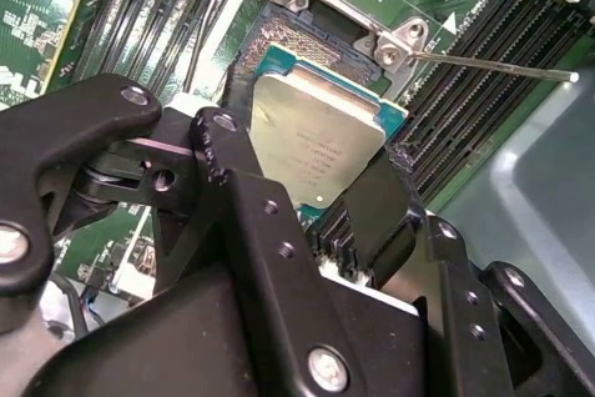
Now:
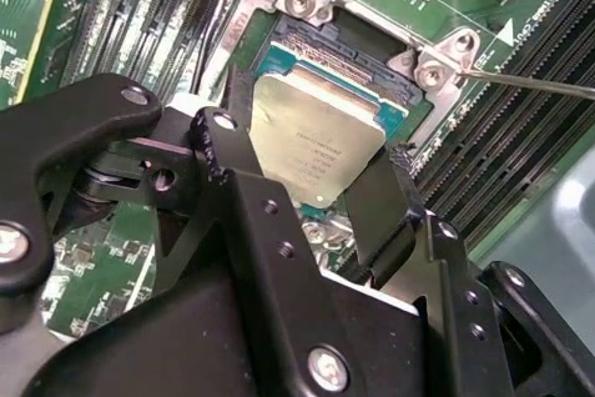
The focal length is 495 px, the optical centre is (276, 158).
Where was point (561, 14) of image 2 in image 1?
[492, 9]
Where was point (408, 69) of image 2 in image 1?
[369, 50]
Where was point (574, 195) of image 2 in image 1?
[509, 164]
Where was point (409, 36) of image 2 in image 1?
[370, 23]
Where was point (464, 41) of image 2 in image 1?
[416, 29]
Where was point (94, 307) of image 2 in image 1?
[99, 254]
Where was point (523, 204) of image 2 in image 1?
[466, 169]
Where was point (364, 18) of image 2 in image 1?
[334, 6]
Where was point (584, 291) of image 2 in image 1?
[508, 236]
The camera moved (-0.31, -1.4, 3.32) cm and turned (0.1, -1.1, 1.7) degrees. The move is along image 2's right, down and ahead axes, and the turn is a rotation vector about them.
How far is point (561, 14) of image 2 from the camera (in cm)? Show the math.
Match in image 1: (492, 9)
Lens distortion: small
With the camera's turn undone = (492, 9) rotated by (-0.1, 1.1, -1.7) degrees = (499, 2)
Shift in x = 499 - 561 = -62 px
Pixels from centre = 499 - 276 = 223 px
Depth = (focal length × move right - pixels from centre × move ahead) / shift = (495 × (-0.31) - 223 × 3.32) / (-62) = (-153.45 - 740.36) / (-62) = -893.81 / (-62) = 14.4 cm
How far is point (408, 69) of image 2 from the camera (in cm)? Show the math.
Match in image 1: (369, 50)
Lens distortion: small
With the camera's turn undone = (369, 50) rotated by (-0.1, 1.1, -1.7) degrees = (376, 48)
Shift in x = 376 - 408 = -32 px
Pixels from centre = 376 - 276 = 100 px
Depth = (focal length × move right - pixels from centre × move ahead) / shift = (495 × (-0.31) - 100 × 3.32) / (-32) = (-153.45 - 332) / (-32) = -485.45 / (-32) = 15.2 cm
